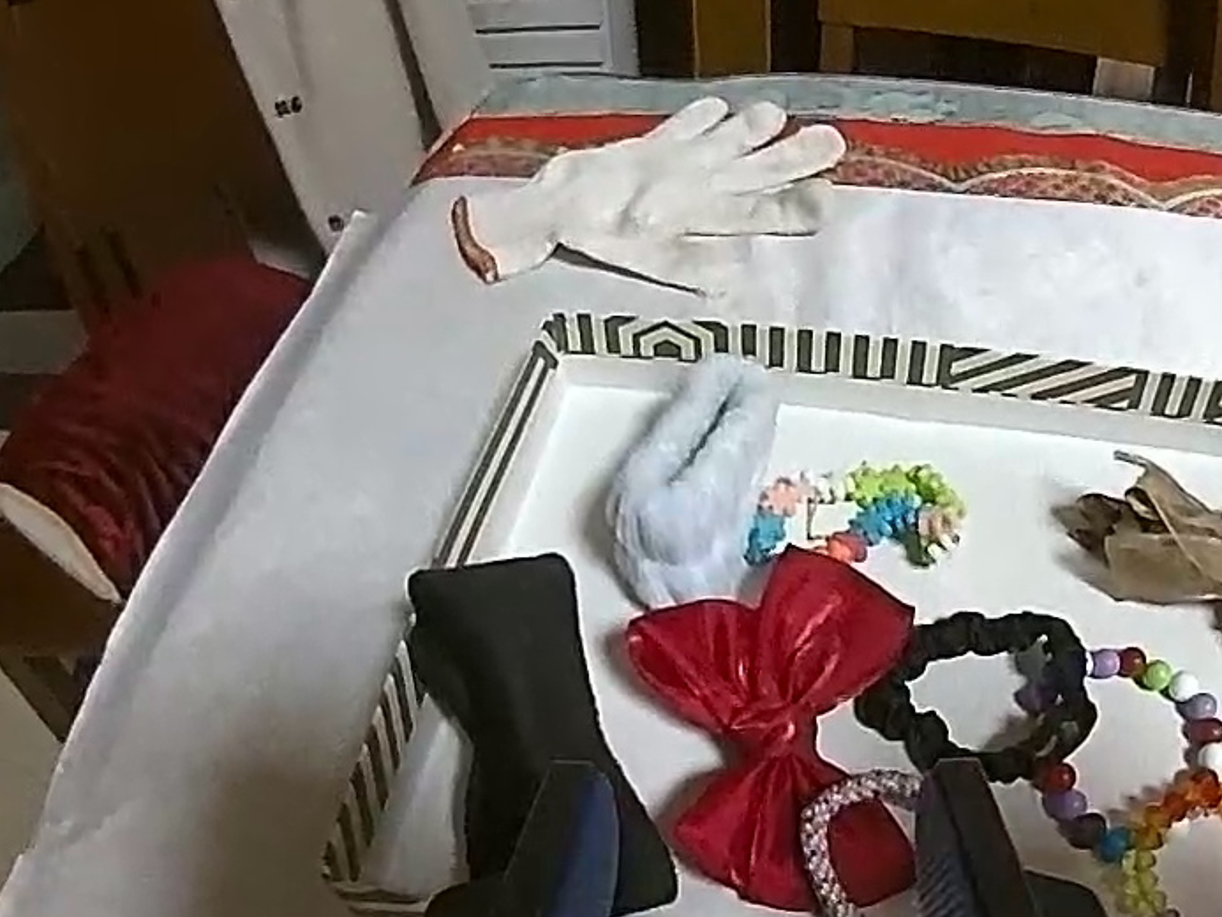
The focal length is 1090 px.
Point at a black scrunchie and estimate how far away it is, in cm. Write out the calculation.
Location: (1037, 639)
Endpoints: (857, 697), (1088, 697)
Apparent span = 1088 - 857 = 231 px
True span ≈ 6.8 cm
Depth = focal length · true span / apparent span = 1090 · 6.8 / 231 = 32.1 cm
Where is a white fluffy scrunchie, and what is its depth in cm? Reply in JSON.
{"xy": [685, 487], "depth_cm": 31.6}
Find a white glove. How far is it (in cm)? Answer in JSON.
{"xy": [656, 201], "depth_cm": 48.8}
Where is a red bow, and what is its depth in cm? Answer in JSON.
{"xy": [745, 670], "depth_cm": 30.5}
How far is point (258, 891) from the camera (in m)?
0.277
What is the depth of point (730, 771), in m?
0.307
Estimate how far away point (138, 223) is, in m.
0.953
